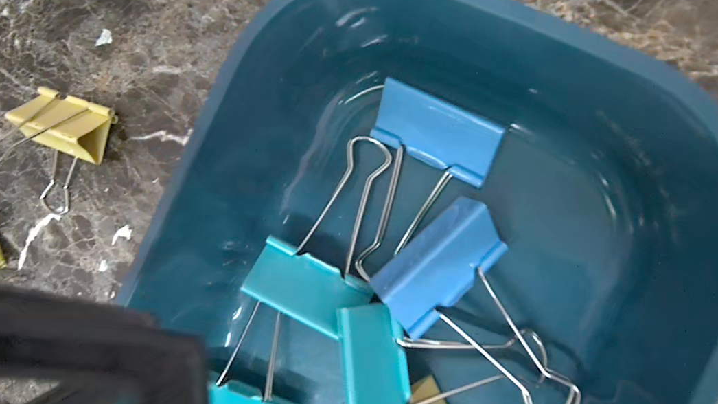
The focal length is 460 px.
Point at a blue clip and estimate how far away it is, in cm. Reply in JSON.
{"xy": [430, 275], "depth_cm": 17.6}
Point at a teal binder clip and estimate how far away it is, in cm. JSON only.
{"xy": [375, 361], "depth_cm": 16.6}
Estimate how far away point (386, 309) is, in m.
0.17
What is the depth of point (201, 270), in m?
0.19
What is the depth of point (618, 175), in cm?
17.5
